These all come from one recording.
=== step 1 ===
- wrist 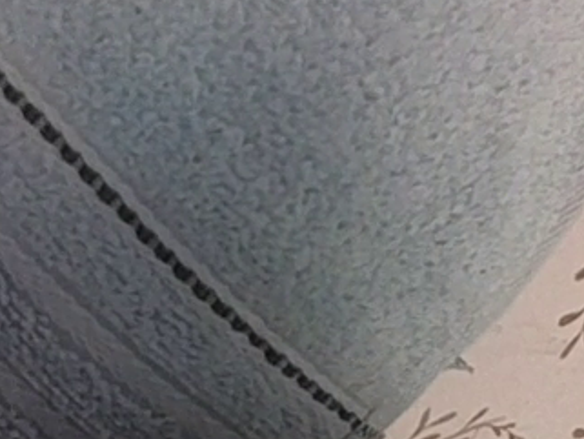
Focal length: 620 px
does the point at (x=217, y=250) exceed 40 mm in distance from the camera Yes
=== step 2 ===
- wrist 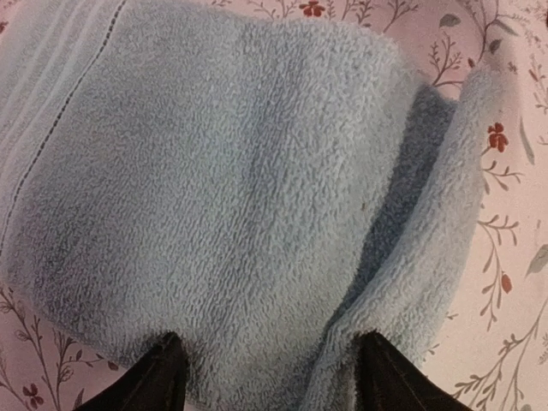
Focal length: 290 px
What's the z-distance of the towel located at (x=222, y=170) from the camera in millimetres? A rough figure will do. ~102 mm
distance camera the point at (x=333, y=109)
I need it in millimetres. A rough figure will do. ~106 mm
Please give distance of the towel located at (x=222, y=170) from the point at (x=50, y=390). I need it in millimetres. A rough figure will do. ~133 mm
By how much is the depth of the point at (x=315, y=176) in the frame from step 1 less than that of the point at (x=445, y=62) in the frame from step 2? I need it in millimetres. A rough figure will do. 38 mm
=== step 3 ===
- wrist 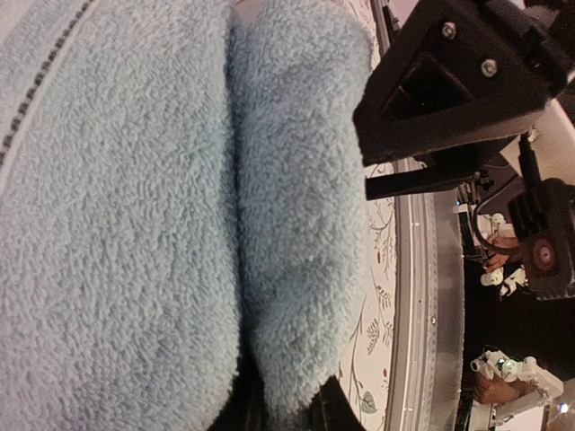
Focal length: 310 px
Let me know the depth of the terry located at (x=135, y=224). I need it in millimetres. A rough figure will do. ~66 mm
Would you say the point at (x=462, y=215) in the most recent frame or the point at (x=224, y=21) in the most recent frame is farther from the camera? The point at (x=462, y=215) in the most recent frame
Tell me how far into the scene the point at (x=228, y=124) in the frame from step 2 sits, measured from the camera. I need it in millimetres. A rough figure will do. ~105 mm
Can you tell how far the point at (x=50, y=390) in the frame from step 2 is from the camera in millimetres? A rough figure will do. ~90 mm
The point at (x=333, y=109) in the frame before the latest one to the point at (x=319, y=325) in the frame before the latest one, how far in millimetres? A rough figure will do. ~80 mm
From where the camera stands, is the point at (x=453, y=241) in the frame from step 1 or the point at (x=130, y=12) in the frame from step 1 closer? The point at (x=130, y=12) in the frame from step 1
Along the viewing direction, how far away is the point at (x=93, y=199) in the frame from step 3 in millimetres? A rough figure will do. ~61 mm
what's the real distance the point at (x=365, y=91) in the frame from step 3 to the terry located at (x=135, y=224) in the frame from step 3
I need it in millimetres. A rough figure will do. ~82 mm
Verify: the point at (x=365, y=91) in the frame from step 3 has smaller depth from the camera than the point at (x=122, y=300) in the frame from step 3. No
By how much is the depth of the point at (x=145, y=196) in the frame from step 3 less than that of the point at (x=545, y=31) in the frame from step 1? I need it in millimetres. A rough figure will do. 32 mm
